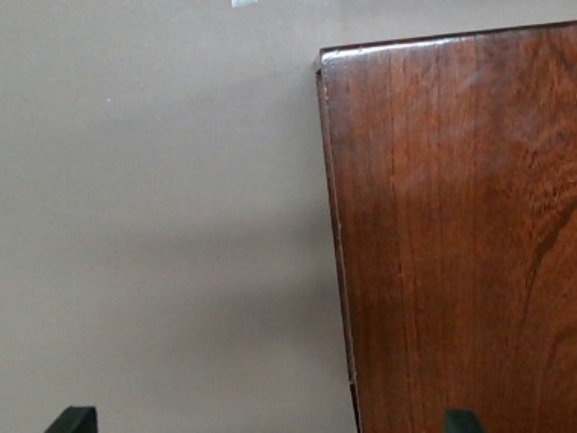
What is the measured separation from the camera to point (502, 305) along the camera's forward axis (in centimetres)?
39.1

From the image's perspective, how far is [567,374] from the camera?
40.2cm

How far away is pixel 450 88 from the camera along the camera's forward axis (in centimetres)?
36.1

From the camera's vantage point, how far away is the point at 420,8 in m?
0.551

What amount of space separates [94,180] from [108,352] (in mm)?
182

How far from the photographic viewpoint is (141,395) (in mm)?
638

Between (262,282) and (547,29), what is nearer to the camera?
(547,29)

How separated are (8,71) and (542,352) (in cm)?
53.1

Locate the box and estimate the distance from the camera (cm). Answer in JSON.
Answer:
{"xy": [532, 258], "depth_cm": 38.4}

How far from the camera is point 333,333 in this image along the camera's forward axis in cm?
62.1

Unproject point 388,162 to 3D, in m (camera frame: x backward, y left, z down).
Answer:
(-0.372, -0.064, -0.034)

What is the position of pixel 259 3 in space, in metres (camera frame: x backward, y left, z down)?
(-0.553, 0.027, -0.202)

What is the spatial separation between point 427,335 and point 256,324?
260mm

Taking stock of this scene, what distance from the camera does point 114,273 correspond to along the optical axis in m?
0.611

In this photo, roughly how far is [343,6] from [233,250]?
0.863 feet

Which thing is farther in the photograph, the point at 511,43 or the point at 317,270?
the point at 317,270

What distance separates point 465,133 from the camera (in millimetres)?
367

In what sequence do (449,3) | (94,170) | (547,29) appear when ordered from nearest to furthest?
(547,29) → (449,3) → (94,170)
